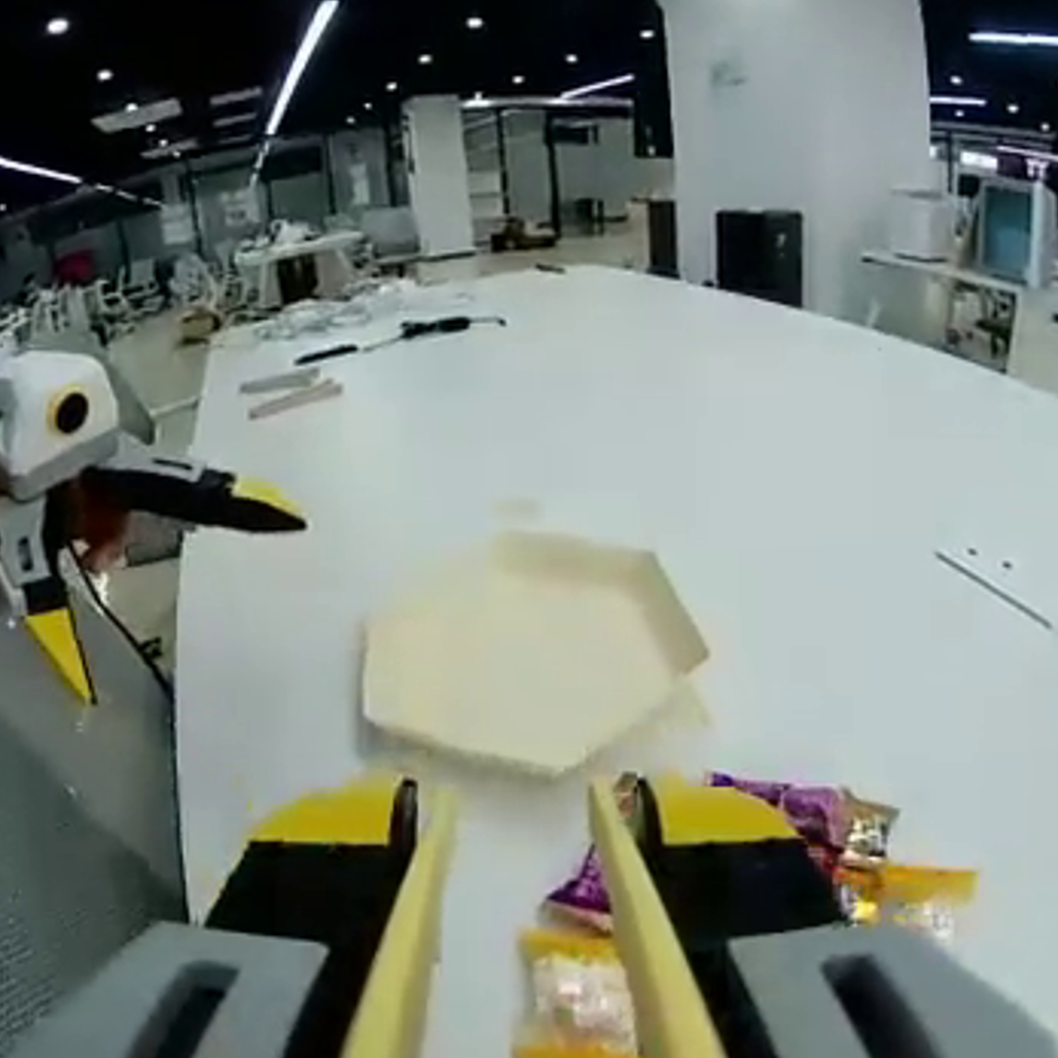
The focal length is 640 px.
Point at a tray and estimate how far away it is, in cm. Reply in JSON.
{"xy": [535, 650], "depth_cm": 40.4}
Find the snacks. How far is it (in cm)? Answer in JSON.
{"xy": [867, 830], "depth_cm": 25.0}
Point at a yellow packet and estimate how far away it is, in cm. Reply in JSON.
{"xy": [571, 995], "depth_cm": 19.7}
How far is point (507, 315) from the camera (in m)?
1.33
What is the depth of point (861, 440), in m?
0.66
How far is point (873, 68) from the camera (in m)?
2.29
